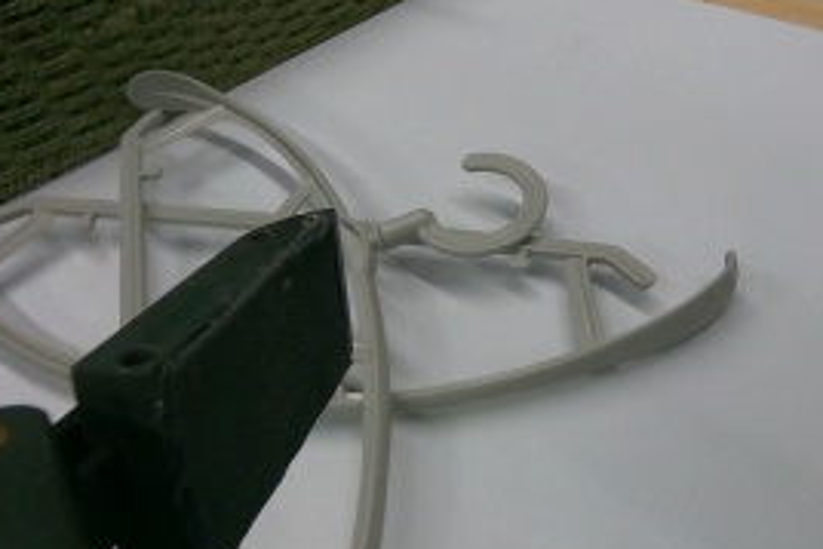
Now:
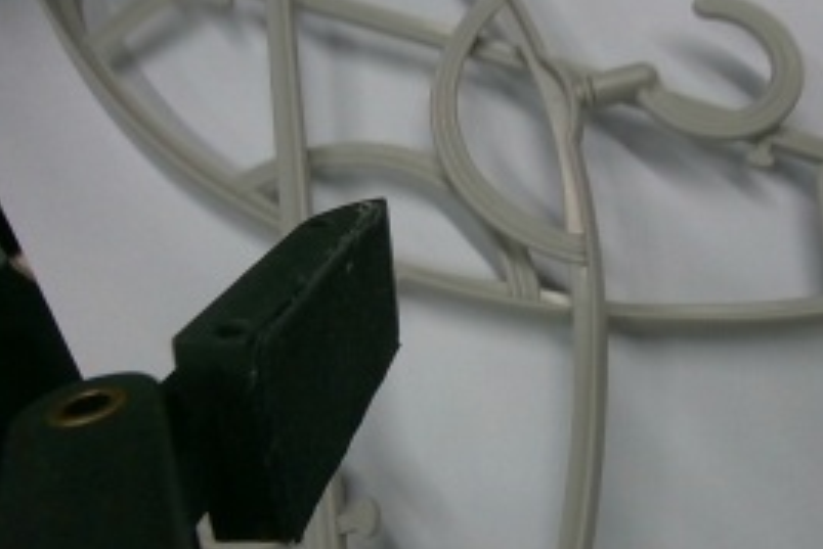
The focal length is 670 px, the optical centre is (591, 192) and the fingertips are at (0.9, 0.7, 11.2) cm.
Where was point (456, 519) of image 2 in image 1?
out of view
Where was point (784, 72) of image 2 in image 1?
[532, 197]
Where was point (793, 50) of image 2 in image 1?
[537, 180]
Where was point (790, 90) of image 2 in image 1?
[537, 209]
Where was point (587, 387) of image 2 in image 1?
[370, 463]
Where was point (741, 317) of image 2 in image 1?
[505, 379]
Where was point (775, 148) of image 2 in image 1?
[531, 254]
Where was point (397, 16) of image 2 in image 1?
[234, 212]
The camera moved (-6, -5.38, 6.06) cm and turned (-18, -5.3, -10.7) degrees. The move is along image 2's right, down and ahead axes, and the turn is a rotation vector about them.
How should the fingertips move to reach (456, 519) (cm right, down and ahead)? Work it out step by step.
Match in image 1: out of view, so can't triangulate
Estimated depth ≈ 18.8 cm
Right of the camera = (x − centre x) × depth / focal length = (456 − 591) × 18.8 / 670 = -3.8 cm
Down from the camera = (y − centre y) × depth / focal length = (519 − 192) × 18.8 / 670 = 9.2 cm
From the fingertips = (right, down, depth) − fingertips = (-3.8, 9.2, 18.8) − (0.9, 0.7, 11.2) = (-4.7, 8.5, 7.6) cm
Would the fingertips close on that exact spot? no
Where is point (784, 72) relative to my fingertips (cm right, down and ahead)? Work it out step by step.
Match in image 1: (532, 197)
Lens distortion: small
Without the rotation = (532, 197) rotated by (18, 5.3, 10.7) degrees = (613, -25)
Parallax in x = 613 − 784 = -171 px
Pixels from centre = 613 − 591 = 22 px
Depth = (focal length × move right − pixels from centre × move ahead) / parallax = (670 × (-6) − 22 × 6.06) / (-171) = (-4020 − 133.32) / (-171) = -4153.32 / (-171) = 24.3 cm
Right of the camera = (x − centre x) × depth / focal length = (784 − 591) × 24.3 / 670 = 7.0 cm
Down from the camera = (y − centre y) × depth / focal length = (72 − 192) × 24.3 / 670 = -4.4 cm
From the fingertips = (right, down, depth) − fingertips = (7.0, -4.4, 24.3) − (0.9, 0.7, 11.2) = (6.1, -5.1, 13.1) cm
Would the fingertips close on that exact spot? no
